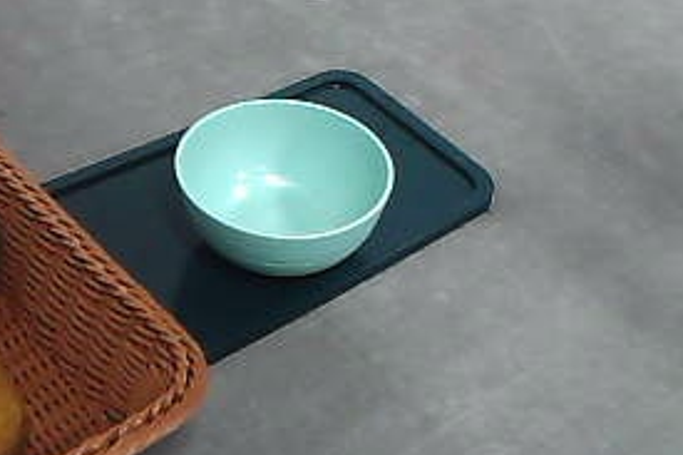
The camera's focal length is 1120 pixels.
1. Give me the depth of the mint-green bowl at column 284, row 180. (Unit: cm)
68.0 centimetres.
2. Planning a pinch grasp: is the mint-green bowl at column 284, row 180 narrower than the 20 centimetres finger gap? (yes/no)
Yes.
